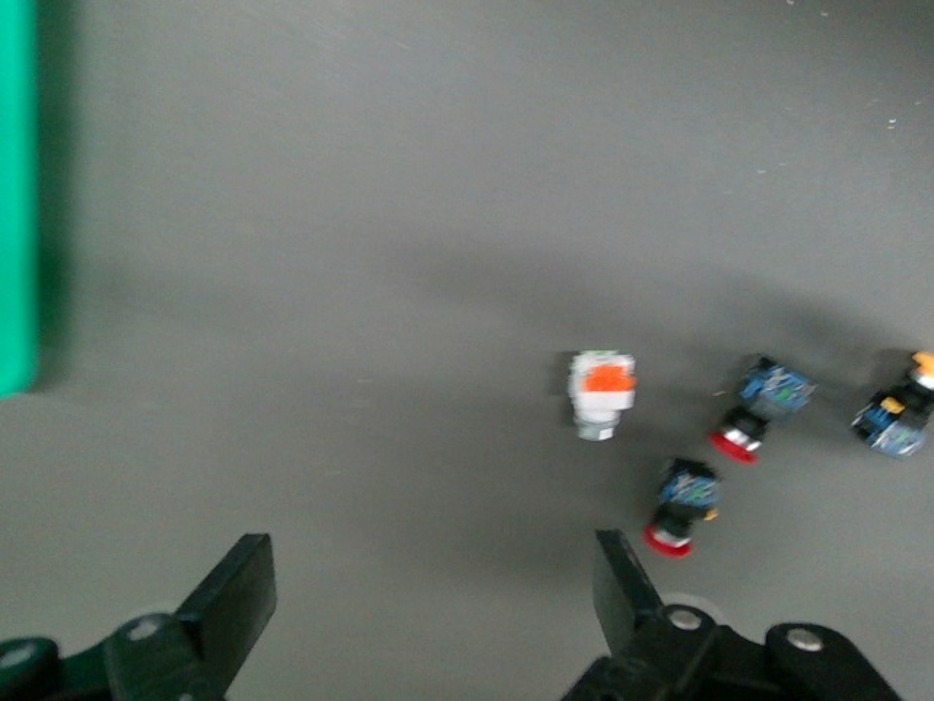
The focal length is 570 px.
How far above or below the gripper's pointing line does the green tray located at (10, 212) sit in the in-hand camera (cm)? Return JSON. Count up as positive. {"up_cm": 13.2}
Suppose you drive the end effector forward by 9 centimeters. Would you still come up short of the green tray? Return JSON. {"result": true}
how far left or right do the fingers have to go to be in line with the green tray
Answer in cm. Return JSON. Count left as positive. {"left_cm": 26.2}
